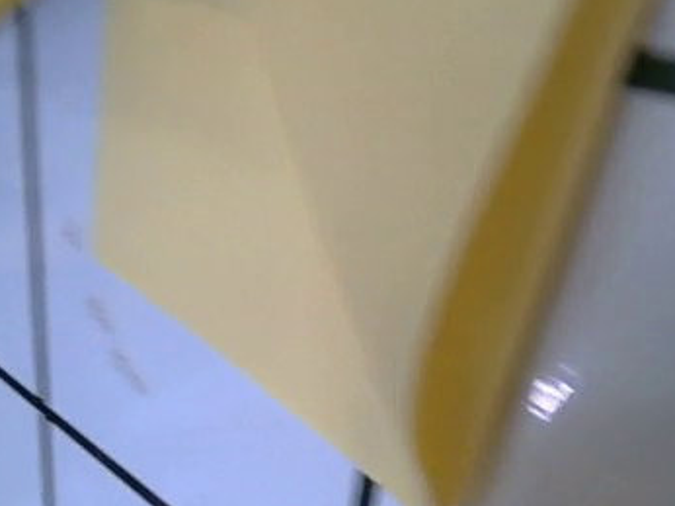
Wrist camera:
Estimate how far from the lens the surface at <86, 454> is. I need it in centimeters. ~17.5 centimetres
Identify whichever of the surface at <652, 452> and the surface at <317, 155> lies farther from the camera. the surface at <317, 155>
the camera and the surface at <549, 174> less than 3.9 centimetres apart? no
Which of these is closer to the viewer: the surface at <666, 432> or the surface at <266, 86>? the surface at <666, 432>
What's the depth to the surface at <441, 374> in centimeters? ~10.0 centimetres
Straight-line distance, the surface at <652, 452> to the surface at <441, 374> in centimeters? ~2.8 centimetres
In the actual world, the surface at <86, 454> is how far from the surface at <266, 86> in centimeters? ~10.5 centimetres
